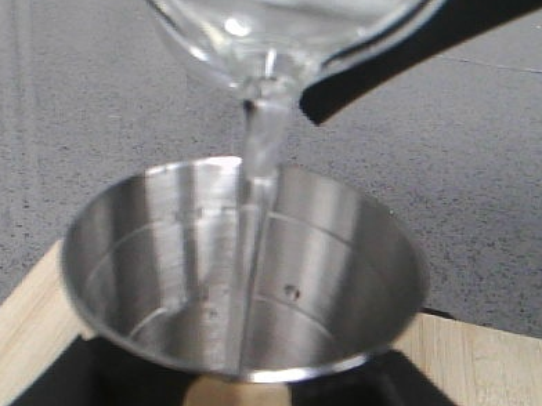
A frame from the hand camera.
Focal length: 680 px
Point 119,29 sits 68.5 centimeters from the camera.
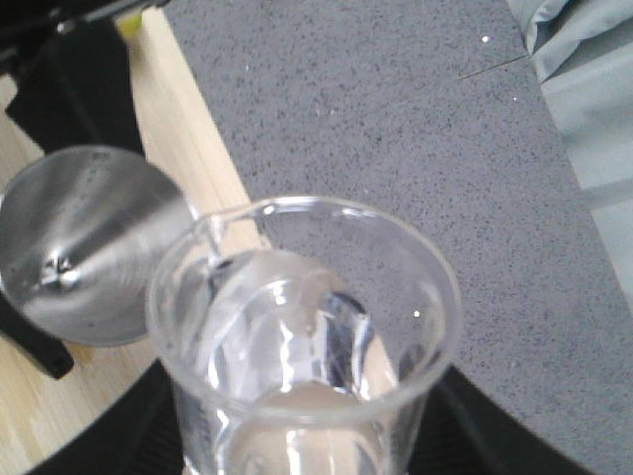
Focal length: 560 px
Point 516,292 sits 44.8 centimeters from the camera.
